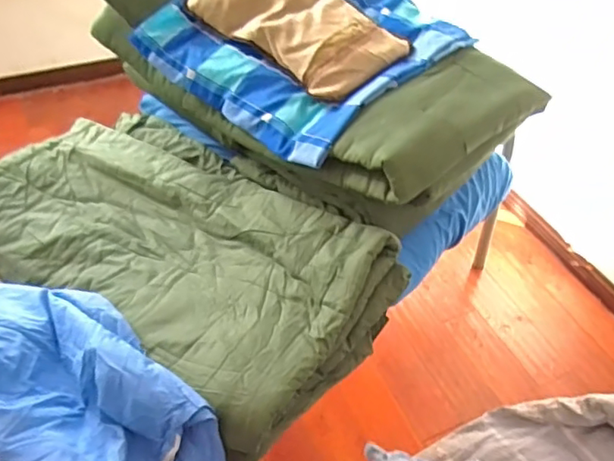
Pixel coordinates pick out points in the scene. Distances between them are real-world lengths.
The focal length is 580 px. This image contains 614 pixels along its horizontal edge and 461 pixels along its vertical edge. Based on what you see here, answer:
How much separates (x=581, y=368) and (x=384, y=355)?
0.613m

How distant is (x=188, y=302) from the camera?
1.110 meters

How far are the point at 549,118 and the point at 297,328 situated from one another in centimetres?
147.2

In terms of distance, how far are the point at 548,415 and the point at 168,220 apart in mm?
1094

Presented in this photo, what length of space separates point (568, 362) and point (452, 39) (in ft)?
3.652

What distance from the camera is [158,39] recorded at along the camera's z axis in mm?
1310

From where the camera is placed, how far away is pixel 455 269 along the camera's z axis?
77.80 inches

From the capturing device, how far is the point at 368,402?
64.27 inches

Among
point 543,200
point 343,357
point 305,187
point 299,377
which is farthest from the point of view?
point 543,200

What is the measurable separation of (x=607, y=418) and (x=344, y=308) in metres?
0.906

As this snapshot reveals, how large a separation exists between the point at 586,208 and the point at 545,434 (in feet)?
2.699

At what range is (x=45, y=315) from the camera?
112.2 cm

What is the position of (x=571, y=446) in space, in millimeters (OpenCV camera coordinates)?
(683, 556, 1455)

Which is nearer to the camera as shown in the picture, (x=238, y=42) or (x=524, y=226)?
(x=238, y=42)

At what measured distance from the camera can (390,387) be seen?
5.443 feet

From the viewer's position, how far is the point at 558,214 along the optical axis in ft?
6.541

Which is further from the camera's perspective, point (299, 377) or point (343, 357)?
point (343, 357)

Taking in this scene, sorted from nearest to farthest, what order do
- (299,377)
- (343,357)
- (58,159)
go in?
(299,377), (343,357), (58,159)

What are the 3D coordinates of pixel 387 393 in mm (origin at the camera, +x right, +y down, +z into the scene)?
(232, 467, 1646)

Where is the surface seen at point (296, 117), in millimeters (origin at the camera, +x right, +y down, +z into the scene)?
(-20, -229, 1185)

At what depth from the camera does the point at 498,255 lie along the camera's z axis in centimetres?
196.7

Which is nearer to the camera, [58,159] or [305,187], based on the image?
[305,187]

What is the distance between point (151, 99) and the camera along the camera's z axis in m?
1.586
